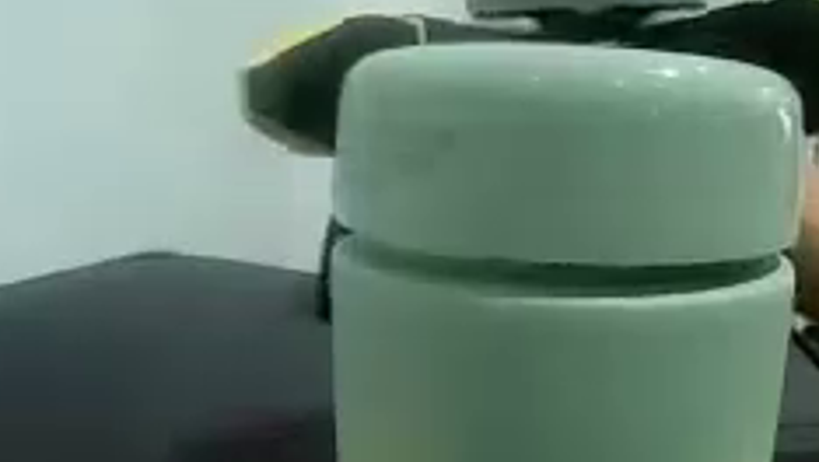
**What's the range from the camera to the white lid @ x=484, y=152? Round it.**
Measured from the camera, the white lid @ x=484, y=152 is 0.07 m away.

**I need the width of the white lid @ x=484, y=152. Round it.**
Edge to edge, the white lid @ x=484, y=152 spans 0.02 m.

